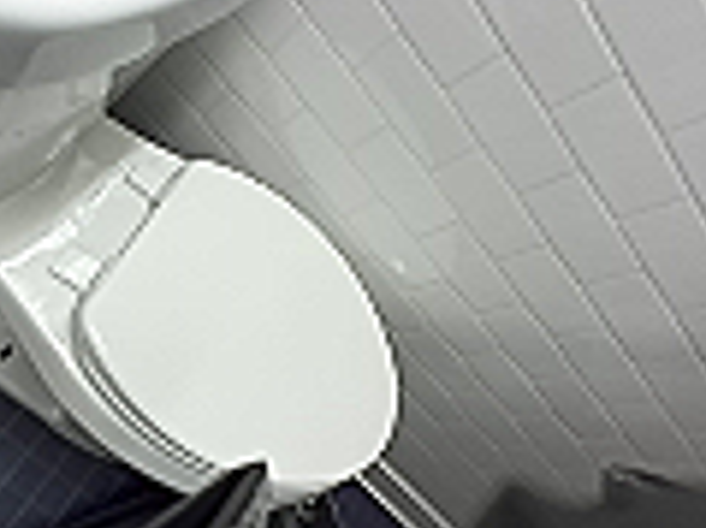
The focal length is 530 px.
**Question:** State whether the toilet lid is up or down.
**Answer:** The toilet lid is down.

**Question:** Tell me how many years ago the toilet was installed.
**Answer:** Can't tell from the photo.

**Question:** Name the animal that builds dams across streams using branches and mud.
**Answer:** The beaver.

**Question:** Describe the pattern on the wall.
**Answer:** The wall is covered in pale rectangular tiles laid in staggered rows with thin lines between them.

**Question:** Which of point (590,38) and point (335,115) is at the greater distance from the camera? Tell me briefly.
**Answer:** My answer is point (335,115).

